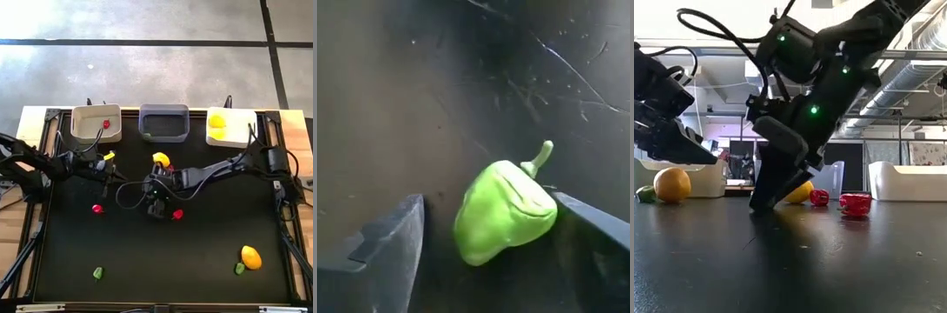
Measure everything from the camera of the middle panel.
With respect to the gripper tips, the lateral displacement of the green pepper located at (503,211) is 0.2 cm to the right.
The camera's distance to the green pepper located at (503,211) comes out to 9.2 cm.
